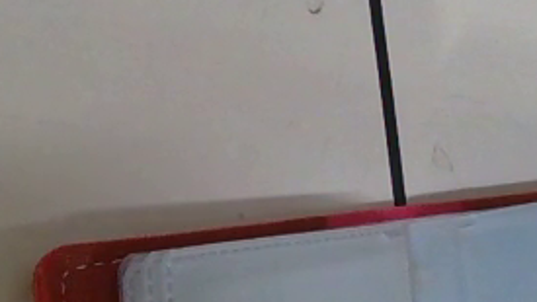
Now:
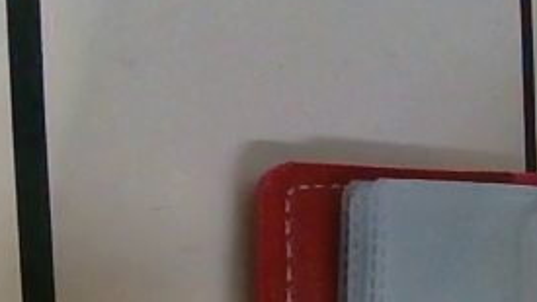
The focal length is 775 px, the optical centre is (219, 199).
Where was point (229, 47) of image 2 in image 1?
[88, 157]
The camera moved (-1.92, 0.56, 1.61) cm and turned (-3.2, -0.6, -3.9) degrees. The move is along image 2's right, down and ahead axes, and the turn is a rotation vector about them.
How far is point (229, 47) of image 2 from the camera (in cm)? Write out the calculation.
Match in image 1: (88, 157)
Lens distortion: small
Without the rotation = (88, 157) rotated by (3.2, 0.6, 3.9) degrees = (100, 105)
Parallax in x = 100 - 229 = -129 px
Pixels from centre = 100 - 219 = -119 px
Depth = (focal length * move right - pixels from centre * move ahead) / parallax = (775 * (-1.92) - (-119) * 1.61) / (-129) = (-1488 - (-191.59)) / (-129) = -1296.41 / (-129) = 10.0 cm
